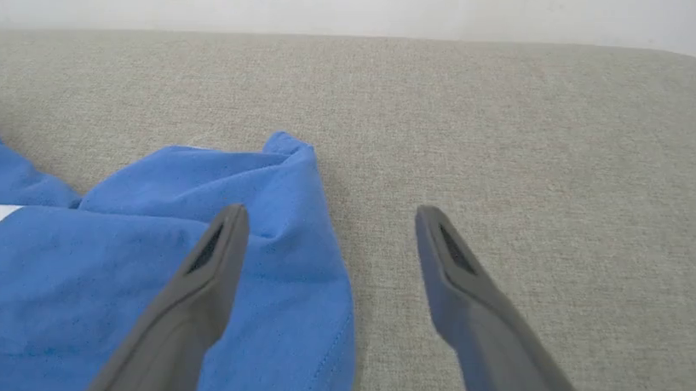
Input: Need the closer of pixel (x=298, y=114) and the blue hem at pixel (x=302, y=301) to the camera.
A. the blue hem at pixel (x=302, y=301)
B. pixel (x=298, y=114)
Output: A
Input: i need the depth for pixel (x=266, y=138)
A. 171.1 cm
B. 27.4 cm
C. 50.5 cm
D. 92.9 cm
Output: B
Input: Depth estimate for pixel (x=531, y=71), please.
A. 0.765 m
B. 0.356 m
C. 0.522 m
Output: B
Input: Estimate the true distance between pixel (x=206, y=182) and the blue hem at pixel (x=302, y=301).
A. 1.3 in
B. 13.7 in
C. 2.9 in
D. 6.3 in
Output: C
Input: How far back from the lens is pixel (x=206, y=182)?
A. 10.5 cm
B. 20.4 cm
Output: B
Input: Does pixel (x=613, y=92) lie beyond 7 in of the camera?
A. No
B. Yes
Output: B
